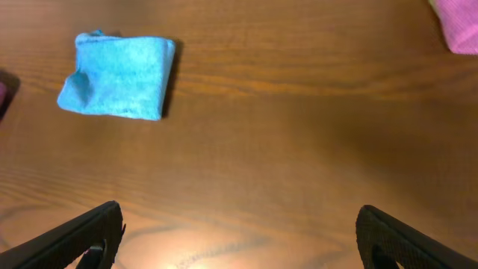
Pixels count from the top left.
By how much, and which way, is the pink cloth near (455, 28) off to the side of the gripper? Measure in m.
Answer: Right: 0.247 m.
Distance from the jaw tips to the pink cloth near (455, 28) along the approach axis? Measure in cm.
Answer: 22.8 cm.
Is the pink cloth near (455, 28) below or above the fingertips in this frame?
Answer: Above.
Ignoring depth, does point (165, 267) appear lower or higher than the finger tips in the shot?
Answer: Lower.
